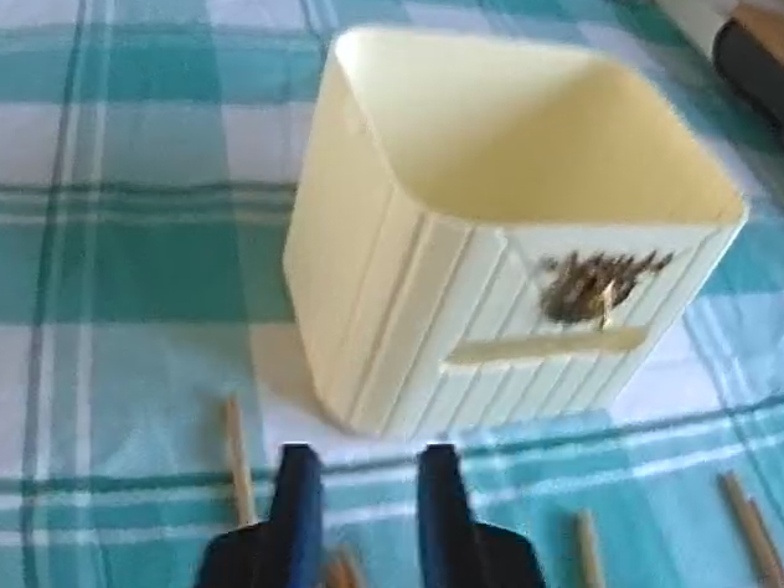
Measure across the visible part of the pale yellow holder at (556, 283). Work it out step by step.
Actual size: about 17.6 cm
Edges: (496, 423), (534, 43)
Size in the image = sqrt((534 - 496)^2 + (423 - 43)^2) = 382 px
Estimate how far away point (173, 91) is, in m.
0.462
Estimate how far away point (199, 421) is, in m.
0.306
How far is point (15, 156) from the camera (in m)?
0.389
